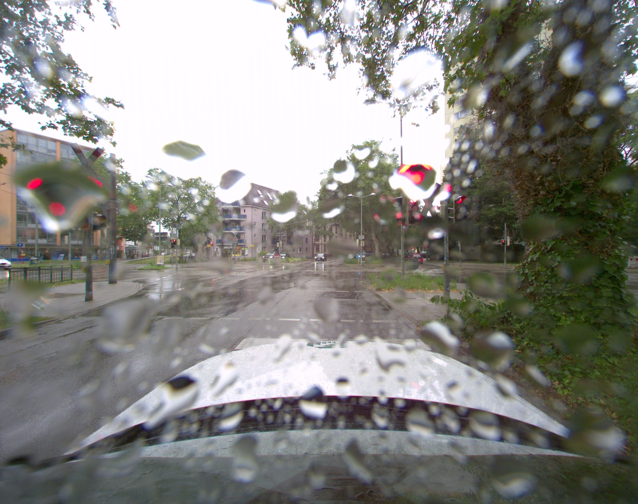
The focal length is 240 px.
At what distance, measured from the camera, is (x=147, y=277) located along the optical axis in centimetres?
1475

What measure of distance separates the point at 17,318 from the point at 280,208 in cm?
5208

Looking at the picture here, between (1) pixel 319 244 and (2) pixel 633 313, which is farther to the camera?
(1) pixel 319 244

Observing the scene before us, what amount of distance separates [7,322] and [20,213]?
196 feet

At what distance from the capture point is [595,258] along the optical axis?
21.9 m

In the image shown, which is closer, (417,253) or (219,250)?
(417,253)

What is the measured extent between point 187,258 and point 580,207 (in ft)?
156

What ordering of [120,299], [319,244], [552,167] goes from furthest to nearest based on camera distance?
[319,244] > [120,299] > [552,167]

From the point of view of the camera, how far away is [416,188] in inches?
268

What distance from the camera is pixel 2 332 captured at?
446cm

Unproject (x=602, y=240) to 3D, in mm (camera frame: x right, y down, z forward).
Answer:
(30798, -1152, 26331)

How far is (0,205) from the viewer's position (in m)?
43.2

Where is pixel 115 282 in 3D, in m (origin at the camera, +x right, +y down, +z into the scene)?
(-10.86, 1.64, 12.47)

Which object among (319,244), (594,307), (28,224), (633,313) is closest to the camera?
(633,313)

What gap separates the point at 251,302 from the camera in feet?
23.6

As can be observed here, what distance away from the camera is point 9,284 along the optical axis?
1213cm

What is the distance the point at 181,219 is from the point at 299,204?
2797cm

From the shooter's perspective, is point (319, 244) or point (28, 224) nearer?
point (28, 224)

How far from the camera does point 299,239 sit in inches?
2687

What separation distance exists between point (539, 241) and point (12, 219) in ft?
284

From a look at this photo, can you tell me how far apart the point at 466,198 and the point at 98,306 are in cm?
1108

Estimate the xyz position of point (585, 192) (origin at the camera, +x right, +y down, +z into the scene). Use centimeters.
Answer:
(2739, -597, 2497)

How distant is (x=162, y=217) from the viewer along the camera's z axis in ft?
101
